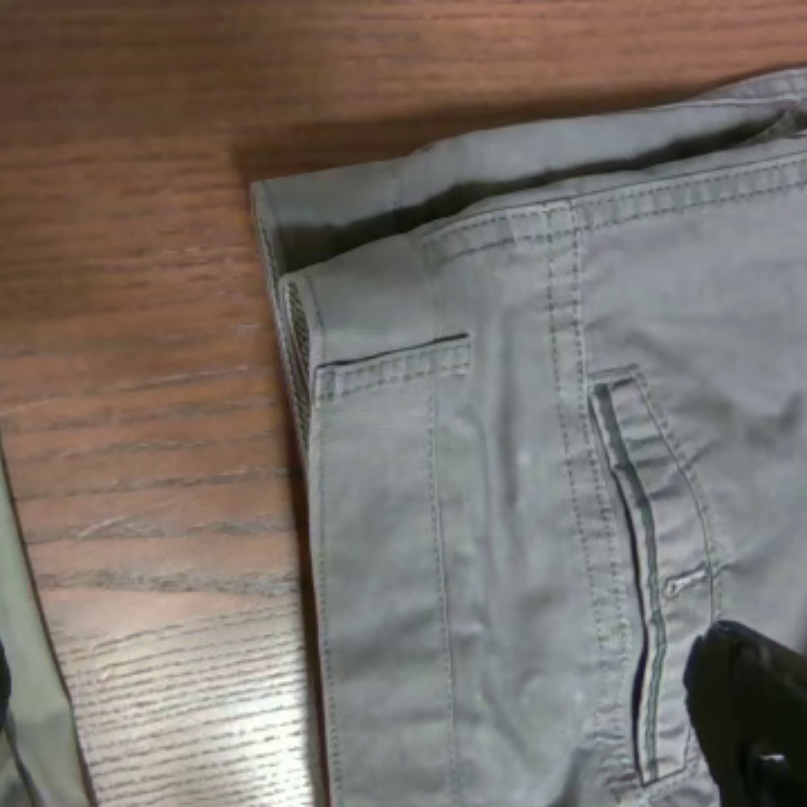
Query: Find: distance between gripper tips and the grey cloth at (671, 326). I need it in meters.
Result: It measures 0.174 m.
